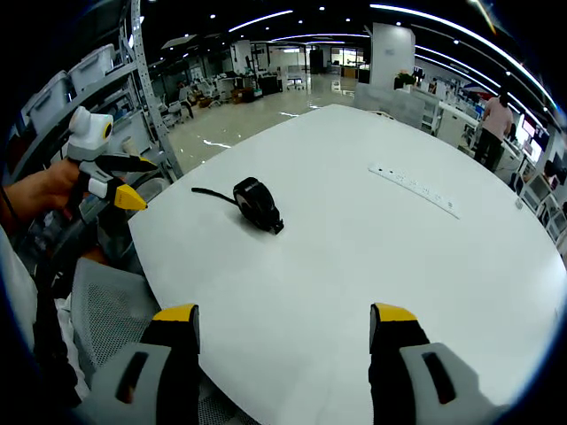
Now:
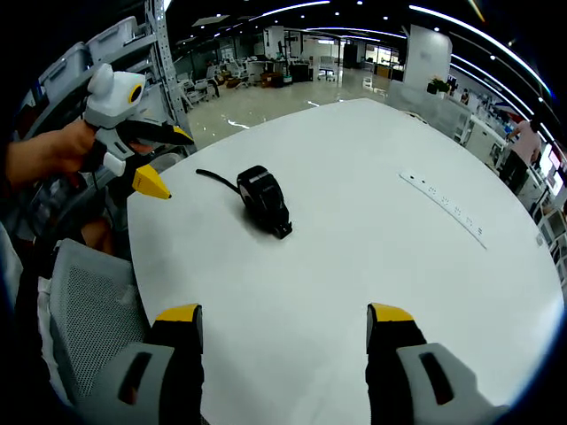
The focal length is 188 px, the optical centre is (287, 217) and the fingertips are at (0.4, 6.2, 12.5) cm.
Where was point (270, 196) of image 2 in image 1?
[263, 200]
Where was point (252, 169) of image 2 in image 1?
[245, 180]
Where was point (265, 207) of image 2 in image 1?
[260, 210]
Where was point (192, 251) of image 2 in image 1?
[201, 256]
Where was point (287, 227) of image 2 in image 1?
[279, 223]
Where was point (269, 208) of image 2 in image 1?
[264, 210]
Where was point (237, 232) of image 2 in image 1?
[237, 236]
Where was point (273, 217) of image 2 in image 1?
[267, 217]
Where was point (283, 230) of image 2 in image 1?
[276, 226]
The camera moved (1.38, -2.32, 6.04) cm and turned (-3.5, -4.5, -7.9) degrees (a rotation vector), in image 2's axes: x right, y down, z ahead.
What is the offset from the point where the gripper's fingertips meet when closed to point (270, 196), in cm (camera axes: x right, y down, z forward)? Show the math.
Same point in image 1: (263, 200)
Lens distortion: small
Without the rotation = (263, 200) rotated by (3.5, 4.5, 7.9) degrees = (281, 186)
Shift in x = 281 - 270 = 11 px
Pixels from centre = 281 - 287 = -6 px
Depth = (focal length * move right - pixels from centre * move ahead) / shift = (188 * 1.38 - (-6) * 6.04) / 11 = (259.44 - (-36.24)) / 11 = 295.68 / 11 = 26.9 cm
Right of the camera = (x - centre x) * depth / focal length = (270 - 287) * 26.9 / 188 = -2.4 cm
Down from the camera = (y - centre y) * depth / focal length = (196 - 217) * 26.9 / 188 = -3.0 cm
Offset = (right, down, depth) - fingertips = (-2.4, -3.0, 26.9) - (0.4, 6.2, 12.5) = (-2.8, -9.2, 14.4) cm
Between the fingers? no
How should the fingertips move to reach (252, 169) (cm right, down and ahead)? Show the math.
Same point in image 1: (245, 180)
Lens distortion: small
Without the rotation = (245, 180) rotated by (3.5, 4.5, 7.9) degrees = (266, 164)
Shift in x = 266 - 252 = 14 px
Pixels from centre = 266 - 287 = -21 px
Depth = (focal length * move right - pixels from centre * move ahead) / shift = (188 * 1.38 - (-21) * 6.04) / 14 = (259.44 - (-126.84)) / 14 = 386.28 / 14 = 27.6 cm
Right of the camera: about -5.4 cm
Down from the camera: about -7.3 cm
Offset = (right, down, depth) - fingertips = (-5.4, -7.3, 27.6) - (0.4, 6.2, 12.5) = (-5.8, -13.5, 15.1) cm
Between the fingers? no
